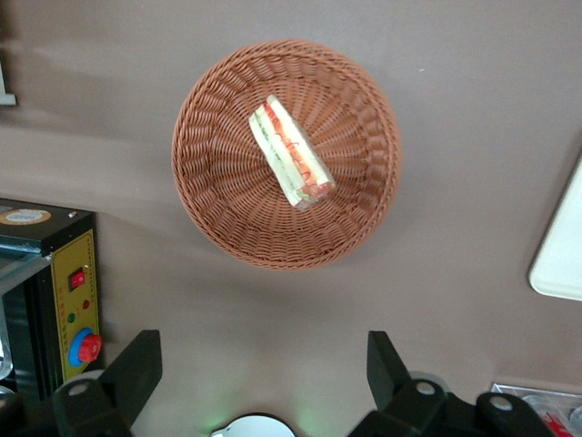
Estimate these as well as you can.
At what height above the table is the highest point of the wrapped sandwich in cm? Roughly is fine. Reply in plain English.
It reaches 13 cm.
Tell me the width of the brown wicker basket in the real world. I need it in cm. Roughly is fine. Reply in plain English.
Close to 29 cm.
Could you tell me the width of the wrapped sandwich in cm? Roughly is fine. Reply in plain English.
Approximately 6 cm.
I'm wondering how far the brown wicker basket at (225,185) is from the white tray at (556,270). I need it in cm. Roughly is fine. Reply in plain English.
Roughly 52 cm.
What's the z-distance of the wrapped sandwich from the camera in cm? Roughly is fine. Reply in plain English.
Depth: 39 cm.
